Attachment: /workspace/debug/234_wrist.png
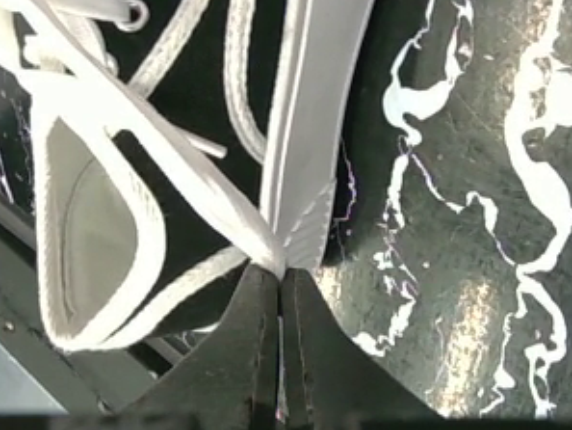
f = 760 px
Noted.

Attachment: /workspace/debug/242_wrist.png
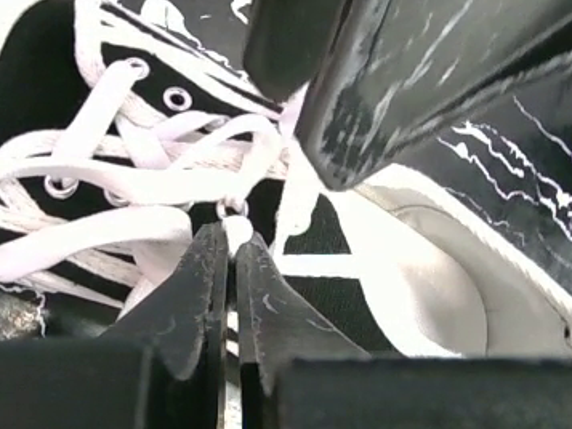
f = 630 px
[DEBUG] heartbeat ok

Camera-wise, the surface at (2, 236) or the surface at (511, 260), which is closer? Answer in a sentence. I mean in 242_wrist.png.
Weighing the surface at (2, 236) against the surface at (511, 260) for camera distance, the nearer is the surface at (2, 236).
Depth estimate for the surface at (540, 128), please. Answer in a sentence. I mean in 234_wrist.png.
The z-distance from the camera to the surface at (540, 128) is 19.4 cm.
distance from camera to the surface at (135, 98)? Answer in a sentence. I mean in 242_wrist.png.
The image puts the surface at (135, 98) at a depth of 17.5 cm.
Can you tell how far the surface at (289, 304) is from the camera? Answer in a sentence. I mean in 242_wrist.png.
The distance from the camera to the surface at (289, 304) comes out to 9.9 cm.
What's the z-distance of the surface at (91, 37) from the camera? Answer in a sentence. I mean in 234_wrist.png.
The range from the camera to the surface at (91, 37) is 18.2 cm.
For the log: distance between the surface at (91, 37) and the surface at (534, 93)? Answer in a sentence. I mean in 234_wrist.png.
The actual distance between the surface at (91, 37) and the surface at (534, 93) is close to 11.2 cm.
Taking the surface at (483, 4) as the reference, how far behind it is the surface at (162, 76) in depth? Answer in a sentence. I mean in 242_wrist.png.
The surface at (162, 76) is farther from the camera than the surface at (483, 4) by 9.6 cm.
